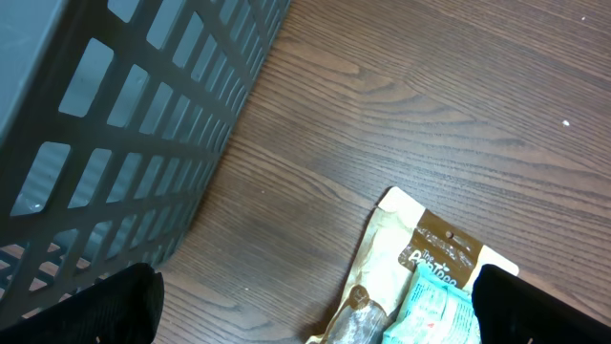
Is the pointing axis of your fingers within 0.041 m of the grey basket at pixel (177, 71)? Nope.
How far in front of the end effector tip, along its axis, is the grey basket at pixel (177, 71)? About 0.099 m.
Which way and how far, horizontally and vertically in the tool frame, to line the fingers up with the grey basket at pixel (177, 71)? Left 0.068 m, up 0.049 m.
